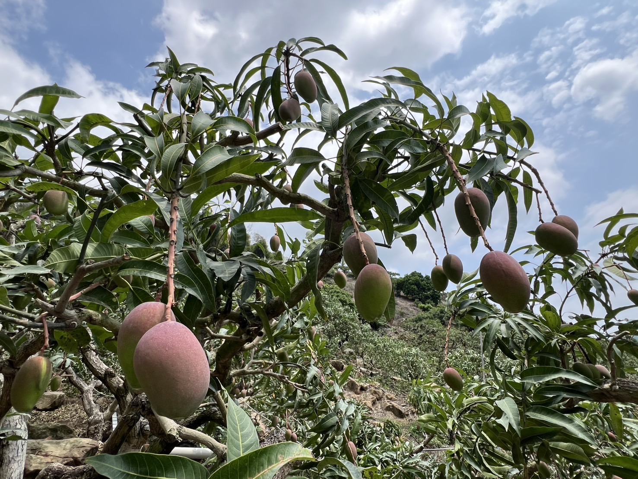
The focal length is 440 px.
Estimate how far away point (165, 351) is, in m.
0.495
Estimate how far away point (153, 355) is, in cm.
49.2
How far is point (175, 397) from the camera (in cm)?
50.5
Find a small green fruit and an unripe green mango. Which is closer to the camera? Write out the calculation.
Small green fruit: at (30, 383), depth ≈ 76.7 cm
Unripe green mango: at (172, 369), depth ≈ 50.0 cm
Depths: 50.0 < 76.7
Answer: unripe green mango
